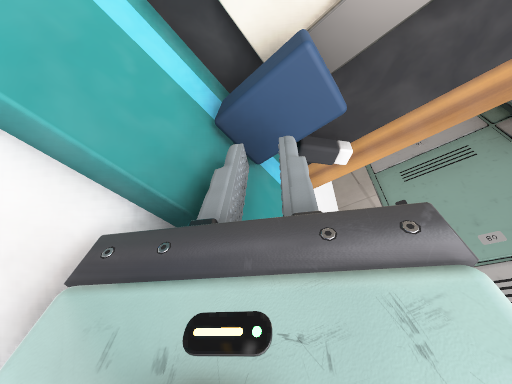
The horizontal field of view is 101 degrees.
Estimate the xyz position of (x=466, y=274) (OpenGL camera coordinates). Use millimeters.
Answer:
(43, -17, -44)

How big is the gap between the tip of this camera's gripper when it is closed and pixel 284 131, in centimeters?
4.4

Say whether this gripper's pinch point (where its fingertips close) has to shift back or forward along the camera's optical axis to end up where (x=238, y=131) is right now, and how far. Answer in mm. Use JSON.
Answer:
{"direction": "forward", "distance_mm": 35}

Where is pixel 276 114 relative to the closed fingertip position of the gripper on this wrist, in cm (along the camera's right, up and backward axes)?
(1.1, 3.5, -2.1)

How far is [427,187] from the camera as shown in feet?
1.675

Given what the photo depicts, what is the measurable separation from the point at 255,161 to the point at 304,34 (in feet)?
0.347

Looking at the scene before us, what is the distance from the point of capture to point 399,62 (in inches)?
8.09

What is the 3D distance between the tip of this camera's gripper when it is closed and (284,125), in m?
0.043

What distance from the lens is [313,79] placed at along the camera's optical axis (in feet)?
0.491

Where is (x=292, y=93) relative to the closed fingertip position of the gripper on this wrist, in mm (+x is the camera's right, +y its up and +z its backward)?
(22, 46, -8)

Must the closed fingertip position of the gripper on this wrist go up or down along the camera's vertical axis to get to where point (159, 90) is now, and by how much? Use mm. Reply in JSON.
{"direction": "up", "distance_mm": 45}

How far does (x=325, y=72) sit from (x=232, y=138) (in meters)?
0.089

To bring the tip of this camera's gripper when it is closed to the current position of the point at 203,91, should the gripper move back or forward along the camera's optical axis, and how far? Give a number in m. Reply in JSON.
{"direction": "forward", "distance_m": 0.048}

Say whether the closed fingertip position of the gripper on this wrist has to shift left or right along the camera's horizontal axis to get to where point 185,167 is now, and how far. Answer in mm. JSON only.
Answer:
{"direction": "left", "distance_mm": 52}

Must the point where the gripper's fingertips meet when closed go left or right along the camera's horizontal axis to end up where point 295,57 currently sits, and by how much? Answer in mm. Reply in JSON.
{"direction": "right", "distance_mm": 21}

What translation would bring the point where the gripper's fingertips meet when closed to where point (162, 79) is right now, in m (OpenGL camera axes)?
(-0.076, 0.057, -0.009)

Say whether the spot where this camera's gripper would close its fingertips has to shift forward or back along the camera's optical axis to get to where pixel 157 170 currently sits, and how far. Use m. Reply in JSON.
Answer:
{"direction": "back", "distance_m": 0.027}

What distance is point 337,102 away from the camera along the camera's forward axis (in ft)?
0.525

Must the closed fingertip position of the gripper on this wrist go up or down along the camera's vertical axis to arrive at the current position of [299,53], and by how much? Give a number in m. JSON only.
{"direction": "up", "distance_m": 0.063}

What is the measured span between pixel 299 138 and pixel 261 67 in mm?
66
